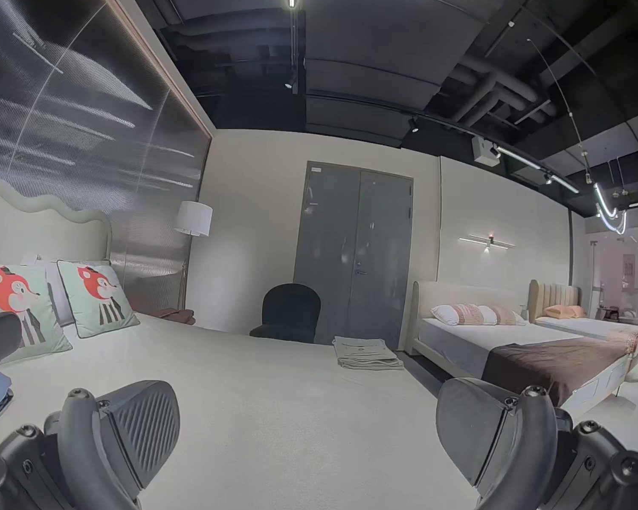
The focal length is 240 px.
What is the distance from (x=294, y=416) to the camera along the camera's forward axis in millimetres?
568

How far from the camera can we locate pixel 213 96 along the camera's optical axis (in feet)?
9.824

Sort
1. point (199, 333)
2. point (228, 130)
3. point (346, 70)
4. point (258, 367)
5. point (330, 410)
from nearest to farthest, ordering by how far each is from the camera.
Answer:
point (330, 410) → point (258, 367) → point (199, 333) → point (346, 70) → point (228, 130)

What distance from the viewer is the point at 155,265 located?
2.055 metres

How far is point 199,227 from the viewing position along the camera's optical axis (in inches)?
84.24

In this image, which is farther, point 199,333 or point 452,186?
point 452,186

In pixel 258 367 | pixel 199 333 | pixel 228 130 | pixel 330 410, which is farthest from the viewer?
pixel 228 130

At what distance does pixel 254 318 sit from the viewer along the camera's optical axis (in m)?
2.767

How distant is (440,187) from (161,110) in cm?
350.8

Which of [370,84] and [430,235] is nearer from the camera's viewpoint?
[370,84]

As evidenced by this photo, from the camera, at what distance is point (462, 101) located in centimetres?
261.2

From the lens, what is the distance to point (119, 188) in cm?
141.6

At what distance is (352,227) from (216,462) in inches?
110.69

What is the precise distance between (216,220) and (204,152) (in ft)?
3.246

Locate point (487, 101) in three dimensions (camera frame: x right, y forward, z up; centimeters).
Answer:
(230.5, 236.2, 211.4)

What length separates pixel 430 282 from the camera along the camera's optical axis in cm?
282.6

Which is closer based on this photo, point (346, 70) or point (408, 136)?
point (346, 70)

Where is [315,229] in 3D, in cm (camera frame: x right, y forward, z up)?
(-4.3, 293.3, 30.6)

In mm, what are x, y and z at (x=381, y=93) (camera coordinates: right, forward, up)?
(652, 2084, 1654)

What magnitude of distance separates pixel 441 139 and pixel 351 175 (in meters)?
1.658

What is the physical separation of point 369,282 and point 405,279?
485 mm

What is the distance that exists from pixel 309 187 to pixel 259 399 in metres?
2.661

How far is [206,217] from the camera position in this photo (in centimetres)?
218.6
